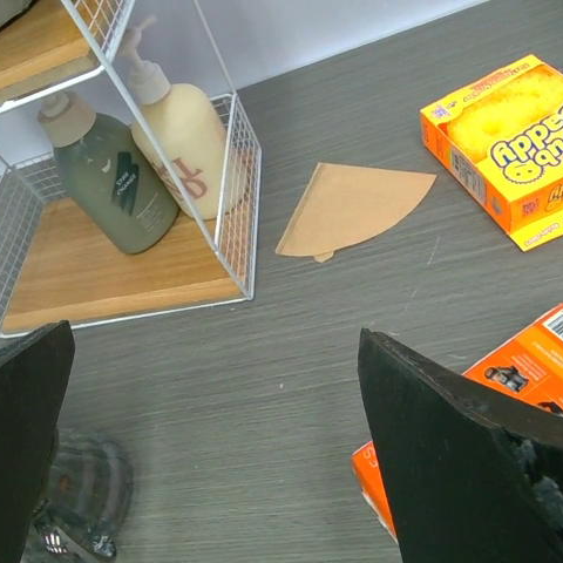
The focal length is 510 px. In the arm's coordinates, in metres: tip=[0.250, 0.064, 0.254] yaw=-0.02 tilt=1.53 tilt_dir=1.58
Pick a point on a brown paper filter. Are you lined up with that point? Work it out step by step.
Brown paper filter: at (359, 198)
Where the gripper would land if lowered straight down: (372, 515)
Offset right in the picture: about 0.035 m (measured parallel to the ground, though from here the point appears left of the landing spot)
Offset up in the picture: about 0.271 m
Picture right, in the arm's axes = (cos(yaw), sin(yaw)) = (cos(-0.02), sin(-0.02)) = (1.000, -0.020)
Picture up, in the arm's axes = (-sin(yaw), cos(yaw)) = (0.020, 1.000)
Move = offset right * picture right + offset up * picture up = 0.035 * (1.000, -0.020) + 0.271 * (0.020, 1.000) = (0.040, 0.270) m
Target = tip + move = (0.250, 0.064) + (0.040, 0.270) = (0.290, 0.334) m
Distance to move = sqrt(0.040^2 + 0.270^2) = 0.273 m
Lined up (within 0.02 m)? 0.273 >= 0.02, so no
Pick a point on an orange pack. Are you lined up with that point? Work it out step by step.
Orange pack: at (562, 366)
Where the gripper would land if lowered straight down: (372, 515)
Offset right in the picture: about 0.133 m
Offset up in the picture: about 0.070 m
Picture right, in the arm's axes = (cos(yaw), sin(yaw)) = (cos(-0.02), sin(-0.02)) = (1.000, -0.020)
Picture up, in the arm's axes = (-sin(yaw), cos(yaw)) = (0.020, 1.000)
Move = offset right * picture right + offset up * picture up = 0.133 * (1.000, -0.020) + 0.070 * (0.020, 1.000) = (0.134, 0.067) m
Target = tip + move = (0.250, 0.064) + (0.134, 0.067) = (0.384, 0.131) m
Distance to move = sqrt(0.134^2 + 0.067^2) = 0.150 m
Lined up (within 0.02 m)? 0.150 >= 0.02, so no
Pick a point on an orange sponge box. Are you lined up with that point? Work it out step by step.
Orange sponge box: at (535, 146)
Where the gripper would land if lowered straight down: (372, 515)
Offset right in the picture: about 0.170 m
Offset up in the picture: about 0.236 m
Picture right, in the arm's axes = (cos(yaw), sin(yaw)) = (cos(-0.02), sin(-0.02)) = (1.000, -0.020)
Picture up, in the arm's axes = (-sin(yaw), cos(yaw)) = (0.020, 1.000)
Move = offset right * picture right + offset up * picture up = 0.170 * (1.000, -0.020) + 0.236 * (0.020, 1.000) = (0.175, 0.233) m
Target = tip + move = (0.250, 0.064) + (0.175, 0.233) = (0.425, 0.297) m
Distance to move = sqrt(0.175^2 + 0.233^2) = 0.291 m
Lined up (within 0.02 m)? 0.291 >= 0.02, so no
